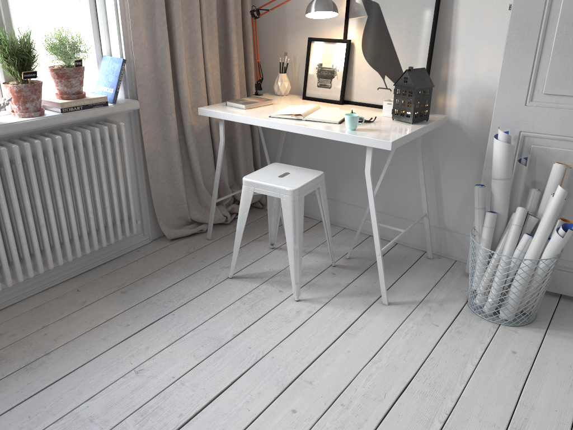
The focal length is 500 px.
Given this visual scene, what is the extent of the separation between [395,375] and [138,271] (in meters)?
1.40

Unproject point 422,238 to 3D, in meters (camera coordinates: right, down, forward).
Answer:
(0.77, 0.14, 2.80)

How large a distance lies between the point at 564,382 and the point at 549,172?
2.93 ft

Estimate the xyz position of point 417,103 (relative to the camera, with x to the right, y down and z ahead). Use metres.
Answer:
(0.62, -0.52, 2.37)

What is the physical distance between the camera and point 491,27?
2258 millimetres

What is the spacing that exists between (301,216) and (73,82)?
3.91ft

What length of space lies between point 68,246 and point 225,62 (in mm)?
1356

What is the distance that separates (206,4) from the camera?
268 cm

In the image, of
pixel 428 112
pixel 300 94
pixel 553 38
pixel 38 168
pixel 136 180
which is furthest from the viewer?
pixel 300 94

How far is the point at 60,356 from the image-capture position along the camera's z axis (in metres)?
1.94

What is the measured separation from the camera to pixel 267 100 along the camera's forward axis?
265 cm

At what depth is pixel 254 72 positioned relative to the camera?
3134mm

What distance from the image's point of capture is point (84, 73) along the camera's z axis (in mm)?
2456

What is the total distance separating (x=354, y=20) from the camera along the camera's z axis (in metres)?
2.58

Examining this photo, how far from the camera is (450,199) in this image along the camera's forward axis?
2.63m

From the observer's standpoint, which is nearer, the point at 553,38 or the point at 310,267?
the point at 553,38

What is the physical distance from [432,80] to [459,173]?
492mm

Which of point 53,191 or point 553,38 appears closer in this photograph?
point 553,38

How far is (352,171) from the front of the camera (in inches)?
116

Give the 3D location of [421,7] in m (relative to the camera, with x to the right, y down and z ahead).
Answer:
(0.64, -0.98, 2.36)

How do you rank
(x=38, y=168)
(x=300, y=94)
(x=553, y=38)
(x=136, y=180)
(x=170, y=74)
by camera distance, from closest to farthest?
(x=553, y=38) → (x=38, y=168) → (x=170, y=74) → (x=136, y=180) → (x=300, y=94)

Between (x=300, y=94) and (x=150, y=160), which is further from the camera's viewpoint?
(x=300, y=94)

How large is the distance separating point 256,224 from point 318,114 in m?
0.98
